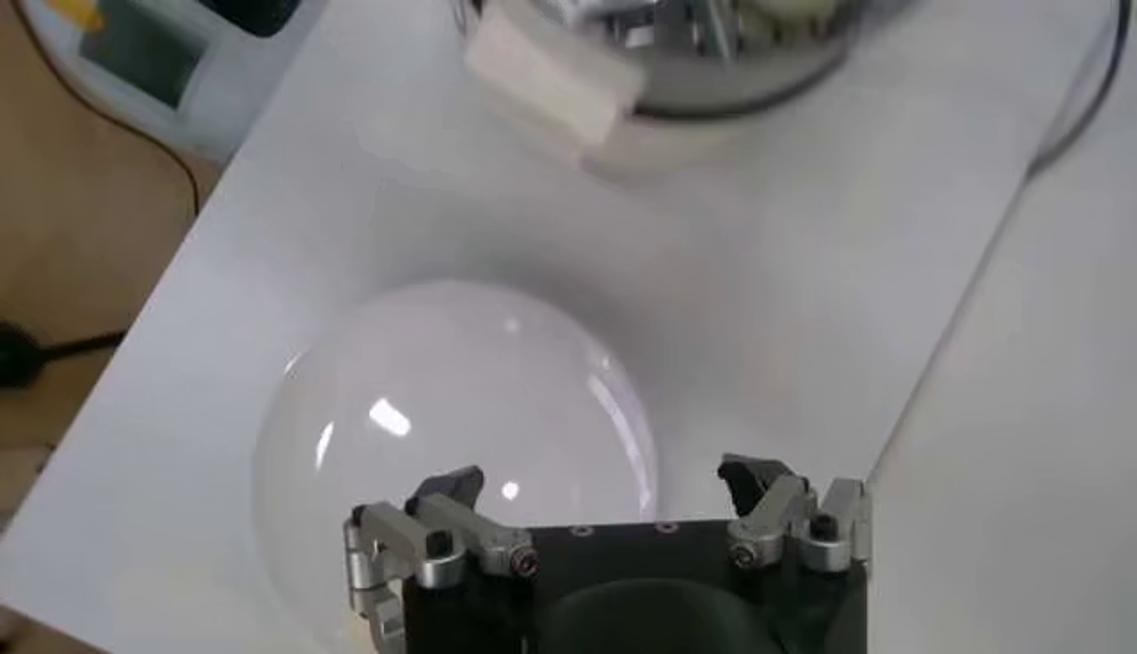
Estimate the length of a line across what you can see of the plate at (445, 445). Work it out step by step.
Physical size ≈ 30.2 cm
Edges: (254, 492), (624, 372)
Apparent size = √((624 − 254)² + (492 − 372)²) = 389 px
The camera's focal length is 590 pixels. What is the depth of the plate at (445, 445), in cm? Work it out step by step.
Depth = focal length × physical size / apparent size = 590 × 30.2 / 389 = 45.8 cm
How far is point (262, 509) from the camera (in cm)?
44.8
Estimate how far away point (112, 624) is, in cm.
43.9
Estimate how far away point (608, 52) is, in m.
0.282
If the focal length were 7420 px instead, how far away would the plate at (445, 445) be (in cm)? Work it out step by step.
Depth = focal length × physical size / apparent size = 7420 × 30.2 / 389 = 576.1 cm
